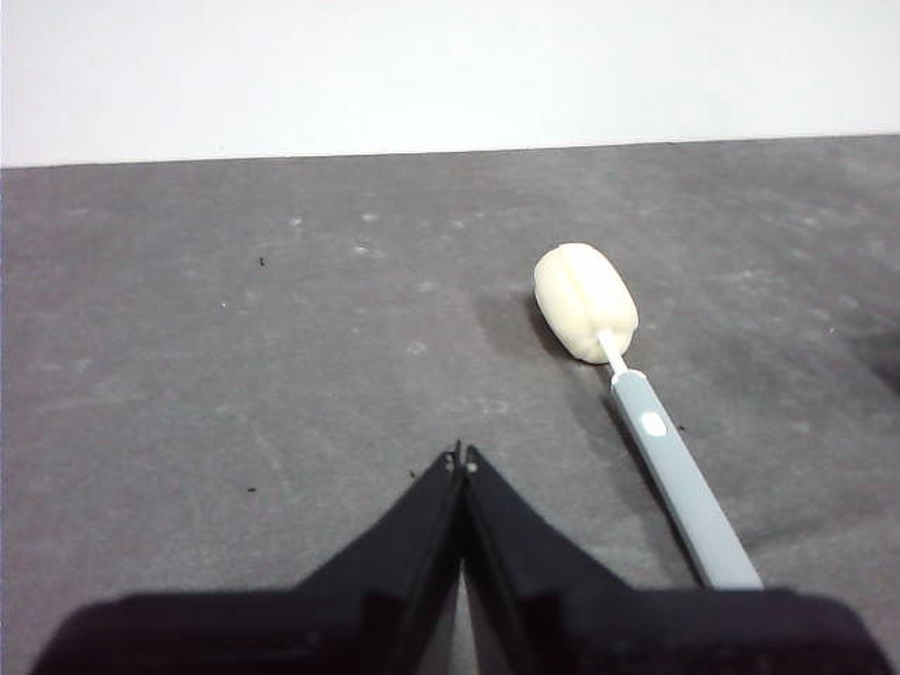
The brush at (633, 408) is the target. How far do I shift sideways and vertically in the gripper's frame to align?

The alignment correction needed for the brush at (633, 408) in the gripper frame is 9 cm right and 8 cm down.

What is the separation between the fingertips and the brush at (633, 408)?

Straight-line range from the fingertips to the brush at (633, 408): 21 cm.

